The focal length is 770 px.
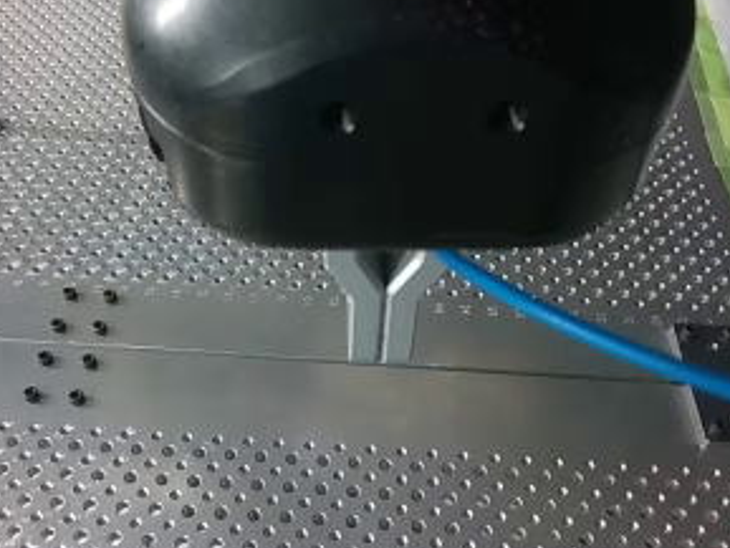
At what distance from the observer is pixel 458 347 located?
555 millimetres

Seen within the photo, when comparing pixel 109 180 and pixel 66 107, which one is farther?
pixel 66 107

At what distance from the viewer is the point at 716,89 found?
0.791 m

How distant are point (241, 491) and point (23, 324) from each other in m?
0.210

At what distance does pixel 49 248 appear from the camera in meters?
0.595

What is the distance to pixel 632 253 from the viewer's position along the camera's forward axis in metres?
0.629

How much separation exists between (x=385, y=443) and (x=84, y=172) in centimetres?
36.2

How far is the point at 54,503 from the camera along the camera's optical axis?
457mm

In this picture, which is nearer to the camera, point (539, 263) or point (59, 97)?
point (539, 263)

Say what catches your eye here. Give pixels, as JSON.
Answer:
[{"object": "cable", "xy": [640, 359]}]

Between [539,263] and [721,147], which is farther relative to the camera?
[721,147]

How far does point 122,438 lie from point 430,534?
205 mm

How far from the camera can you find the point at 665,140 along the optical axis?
73.2 cm

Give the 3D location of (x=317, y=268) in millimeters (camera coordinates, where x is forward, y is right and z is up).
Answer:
(599, -38, 4)

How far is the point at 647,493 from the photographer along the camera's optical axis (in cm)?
48.5

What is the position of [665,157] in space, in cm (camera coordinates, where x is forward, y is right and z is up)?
(71.4, 27.0, 10.4)

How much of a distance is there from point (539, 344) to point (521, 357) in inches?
0.75

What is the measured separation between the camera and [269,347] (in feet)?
1.785
